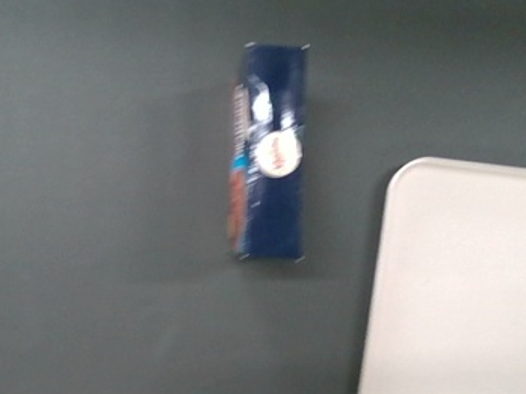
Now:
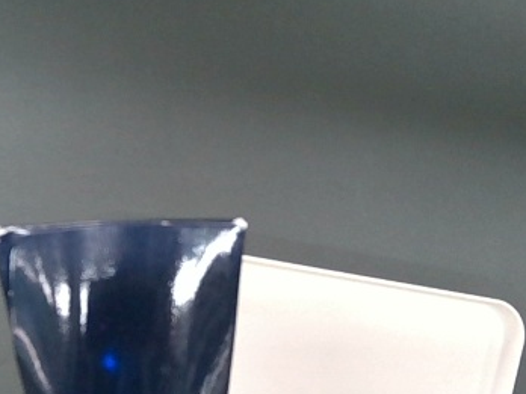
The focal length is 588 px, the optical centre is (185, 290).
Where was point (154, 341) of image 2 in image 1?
moved
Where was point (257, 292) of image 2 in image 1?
[518, 215]
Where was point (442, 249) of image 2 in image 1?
out of view
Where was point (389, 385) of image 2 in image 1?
out of view
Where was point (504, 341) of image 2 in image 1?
out of view
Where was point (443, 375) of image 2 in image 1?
out of view
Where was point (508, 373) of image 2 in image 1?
out of view
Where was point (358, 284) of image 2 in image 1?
out of view
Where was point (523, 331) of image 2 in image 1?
out of view
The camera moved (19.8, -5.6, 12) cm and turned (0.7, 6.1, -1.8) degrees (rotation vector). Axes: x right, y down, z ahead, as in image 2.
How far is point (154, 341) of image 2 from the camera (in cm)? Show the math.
Same point in image 1: it moved, so can't triangulate
Estimated depth ~ 10.8 cm
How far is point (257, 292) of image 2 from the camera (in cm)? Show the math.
Same point in image 1: (518, 215)
Lens distortion: small
With the camera's turn undone = (518, 215) rotated by (-0.7, -6.1, 1.8) degrees = (441, 235)
Disparity in x = 441 - 257 = 184 px
Pixels from centre = 441 - 185 = 256 px
Depth = (focal length * move right - pixels from centre * move ahead) / disparity = (588 * 19.8 - 256 * 12) / 184 = (11642.4 - 3072) / 184 = 8570.4 / 184 = 46.6 cm
